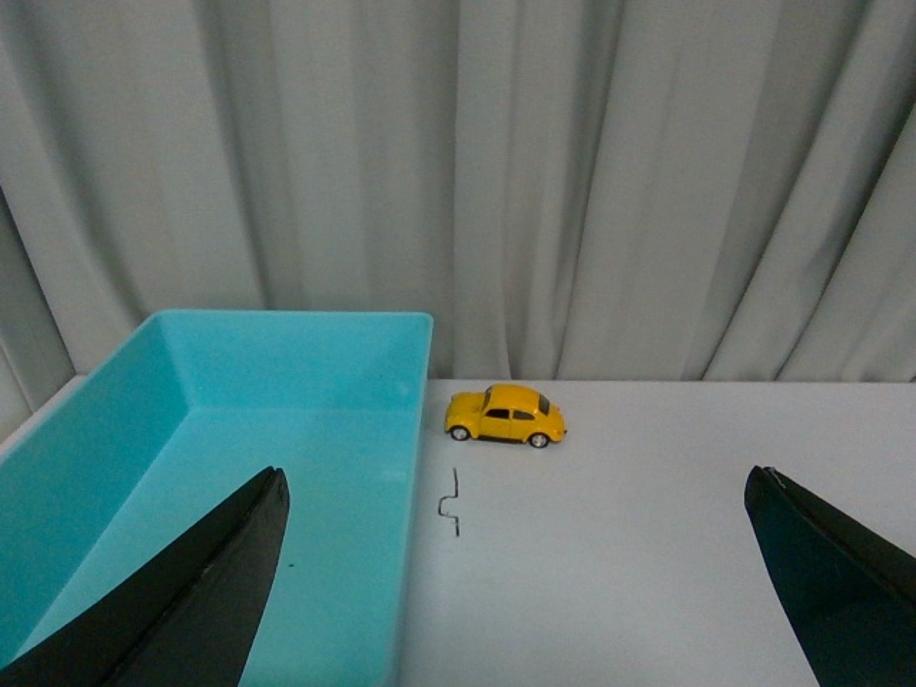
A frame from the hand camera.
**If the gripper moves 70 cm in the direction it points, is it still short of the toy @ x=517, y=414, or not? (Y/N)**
N.

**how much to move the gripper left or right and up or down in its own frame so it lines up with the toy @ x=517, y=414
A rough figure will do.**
4 cm to the right; 22 cm down.

